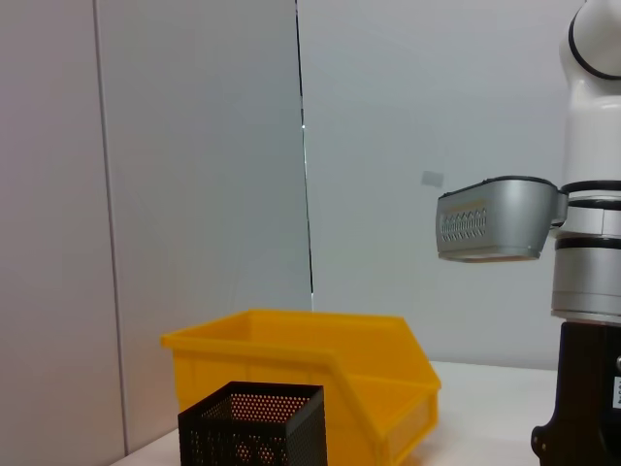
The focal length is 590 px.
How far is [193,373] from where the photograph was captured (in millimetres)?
530

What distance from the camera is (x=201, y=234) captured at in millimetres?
692

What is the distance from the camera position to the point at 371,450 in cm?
44.7

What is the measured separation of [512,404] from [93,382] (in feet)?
1.468

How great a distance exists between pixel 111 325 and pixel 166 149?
7.77 inches

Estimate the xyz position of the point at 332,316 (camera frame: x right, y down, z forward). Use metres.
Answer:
(0.029, 0.082, 0.597)

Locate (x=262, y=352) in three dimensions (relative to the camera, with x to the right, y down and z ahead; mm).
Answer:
(-34, 97, 487)

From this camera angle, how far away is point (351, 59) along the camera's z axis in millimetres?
881

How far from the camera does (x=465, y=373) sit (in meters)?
0.794

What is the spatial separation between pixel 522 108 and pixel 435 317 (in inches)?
12.35

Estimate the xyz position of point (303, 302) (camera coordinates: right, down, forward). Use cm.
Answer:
(-0.1, 10.3, 91.1)

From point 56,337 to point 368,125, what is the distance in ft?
1.770

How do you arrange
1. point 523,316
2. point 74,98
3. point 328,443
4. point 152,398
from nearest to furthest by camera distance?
1. point 328,443
2. point 74,98
3. point 152,398
4. point 523,316

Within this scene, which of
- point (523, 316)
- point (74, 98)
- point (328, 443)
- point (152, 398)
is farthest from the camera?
point (523, 316)

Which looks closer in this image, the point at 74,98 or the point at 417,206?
the point at 74,98

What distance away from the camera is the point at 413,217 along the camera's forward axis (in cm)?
86.2

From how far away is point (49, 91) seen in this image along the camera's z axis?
51.5 centimetres

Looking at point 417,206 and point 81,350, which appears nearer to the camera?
point 81,350

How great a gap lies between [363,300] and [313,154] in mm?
239

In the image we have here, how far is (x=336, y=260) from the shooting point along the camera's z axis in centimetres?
92.0

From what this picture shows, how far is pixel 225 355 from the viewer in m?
0.507

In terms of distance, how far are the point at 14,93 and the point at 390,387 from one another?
41.9 cm

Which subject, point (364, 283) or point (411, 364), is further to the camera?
point (364, 283)
